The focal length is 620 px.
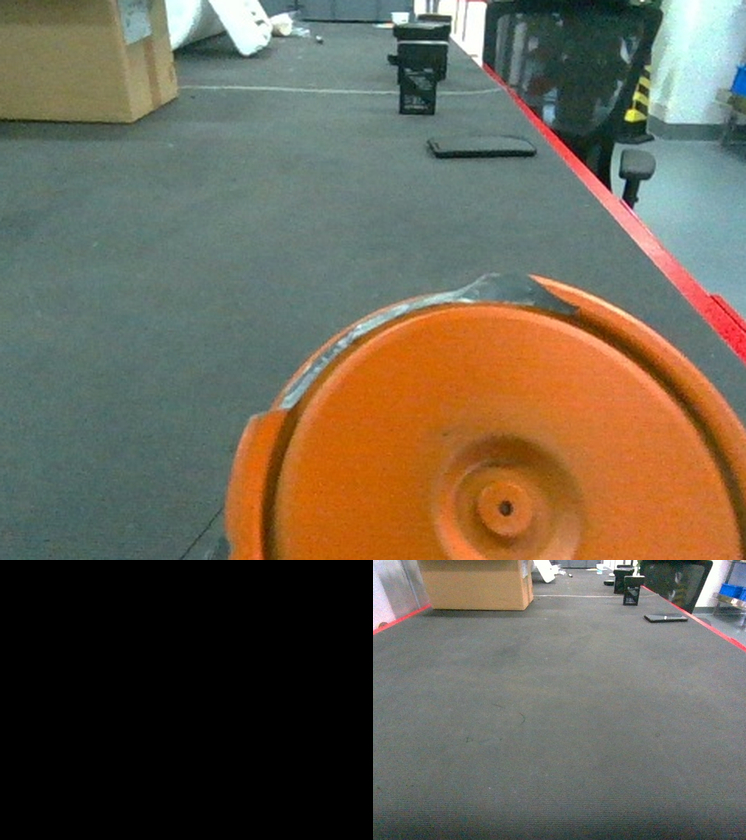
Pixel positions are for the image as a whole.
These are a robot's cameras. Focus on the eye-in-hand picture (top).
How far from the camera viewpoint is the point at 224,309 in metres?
0.573

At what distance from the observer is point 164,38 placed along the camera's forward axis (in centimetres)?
130.5

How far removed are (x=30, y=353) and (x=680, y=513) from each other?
0.536m

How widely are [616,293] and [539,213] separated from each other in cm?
22.6

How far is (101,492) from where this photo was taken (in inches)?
14.57

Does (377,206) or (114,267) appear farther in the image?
(377,206)

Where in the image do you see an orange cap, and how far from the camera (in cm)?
(512, 495), 6.9 cm

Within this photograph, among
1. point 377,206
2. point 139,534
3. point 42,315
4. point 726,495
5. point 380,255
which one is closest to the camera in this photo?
point 726,495

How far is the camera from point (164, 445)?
16.02 inches

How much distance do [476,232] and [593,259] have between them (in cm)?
13.9

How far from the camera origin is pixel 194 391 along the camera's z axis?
460mm

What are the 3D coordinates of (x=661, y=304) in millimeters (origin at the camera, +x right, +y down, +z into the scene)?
(281, 25, 615)

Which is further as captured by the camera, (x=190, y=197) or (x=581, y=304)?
(x=190, y=197)

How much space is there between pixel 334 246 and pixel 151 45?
0.790 meters

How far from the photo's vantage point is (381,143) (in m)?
1.098

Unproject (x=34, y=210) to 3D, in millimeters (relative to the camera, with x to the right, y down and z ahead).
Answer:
(-431, -89, 786)

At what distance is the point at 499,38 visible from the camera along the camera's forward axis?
77.74 inches

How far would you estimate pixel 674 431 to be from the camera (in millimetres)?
67
